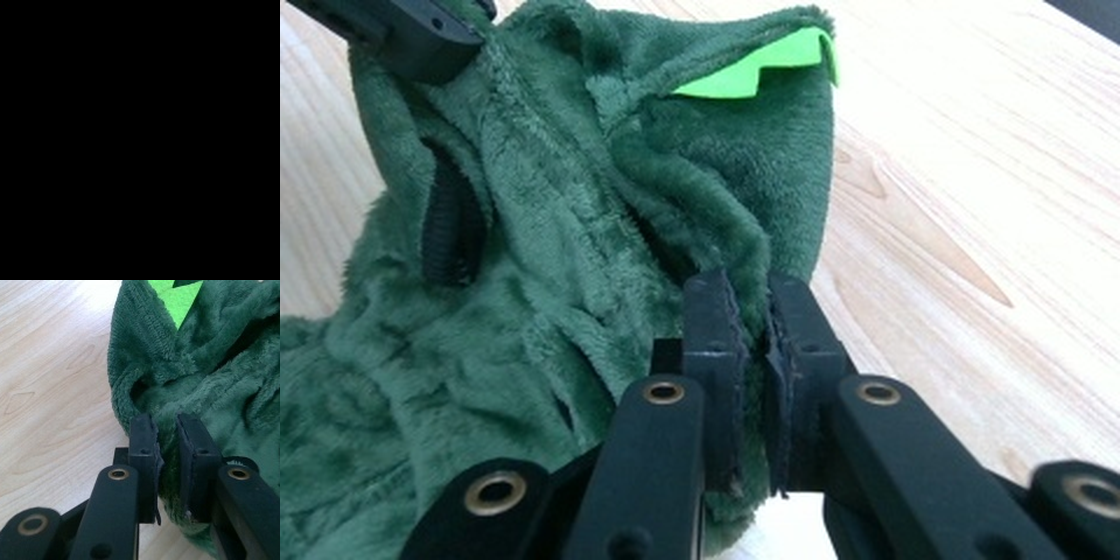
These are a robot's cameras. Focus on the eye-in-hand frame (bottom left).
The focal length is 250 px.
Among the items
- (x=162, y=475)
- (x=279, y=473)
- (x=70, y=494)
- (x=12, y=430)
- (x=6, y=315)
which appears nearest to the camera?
(x=162, y=475)

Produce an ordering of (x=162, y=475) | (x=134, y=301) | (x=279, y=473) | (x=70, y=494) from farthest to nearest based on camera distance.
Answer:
(x=70, y=494), (x=279, y=473), (x=134, y=301), (x=162, y=475)

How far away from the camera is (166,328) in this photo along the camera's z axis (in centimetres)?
11.7

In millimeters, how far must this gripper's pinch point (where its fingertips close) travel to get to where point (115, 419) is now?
109

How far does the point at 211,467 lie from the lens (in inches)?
2.98

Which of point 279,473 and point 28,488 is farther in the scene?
point 28,488

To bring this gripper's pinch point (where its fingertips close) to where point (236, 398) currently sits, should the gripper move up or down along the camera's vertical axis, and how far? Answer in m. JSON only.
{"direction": "up", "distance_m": 0.019}

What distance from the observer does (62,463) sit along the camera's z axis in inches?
7.97

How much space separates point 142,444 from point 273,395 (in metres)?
0.11

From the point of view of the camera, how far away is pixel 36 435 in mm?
213

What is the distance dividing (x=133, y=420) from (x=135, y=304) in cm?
6.2

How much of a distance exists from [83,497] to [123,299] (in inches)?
5.51

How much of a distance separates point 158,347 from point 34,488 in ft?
0.48

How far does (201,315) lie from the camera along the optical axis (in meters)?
0.12

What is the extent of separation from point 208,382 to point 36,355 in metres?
0.19

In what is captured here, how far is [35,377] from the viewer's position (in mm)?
238

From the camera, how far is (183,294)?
11.9cm

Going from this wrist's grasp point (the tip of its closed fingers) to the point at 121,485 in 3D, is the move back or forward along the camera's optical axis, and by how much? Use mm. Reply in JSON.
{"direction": "back", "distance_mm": 46}

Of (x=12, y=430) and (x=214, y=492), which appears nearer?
(x=214, y=492)

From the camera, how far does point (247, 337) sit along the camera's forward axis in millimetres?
139

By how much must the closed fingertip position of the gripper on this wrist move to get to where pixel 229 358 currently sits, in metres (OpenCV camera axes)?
(0.041, -0.042, 0.028)

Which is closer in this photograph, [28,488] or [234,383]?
[234,383]

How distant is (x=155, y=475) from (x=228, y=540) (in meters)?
0.03

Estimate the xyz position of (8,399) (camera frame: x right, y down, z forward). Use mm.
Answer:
(-119, -19, 229)

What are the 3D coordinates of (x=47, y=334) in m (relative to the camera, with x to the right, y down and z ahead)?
(-0.096, -0.089, 0.261)

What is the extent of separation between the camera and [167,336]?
118 mm

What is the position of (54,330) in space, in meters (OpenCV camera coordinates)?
(-0.090, -0.093, 0.263)
